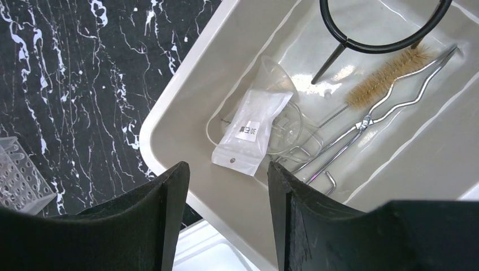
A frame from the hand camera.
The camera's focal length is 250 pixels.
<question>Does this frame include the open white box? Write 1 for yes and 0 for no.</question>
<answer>1</answer>
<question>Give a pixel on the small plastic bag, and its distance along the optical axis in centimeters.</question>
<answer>(249, 130), 24.4 centimetres</answer>
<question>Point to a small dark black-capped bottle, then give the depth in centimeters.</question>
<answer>Not in view.</answer>
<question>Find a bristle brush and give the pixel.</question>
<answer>(390, 76)</answer>
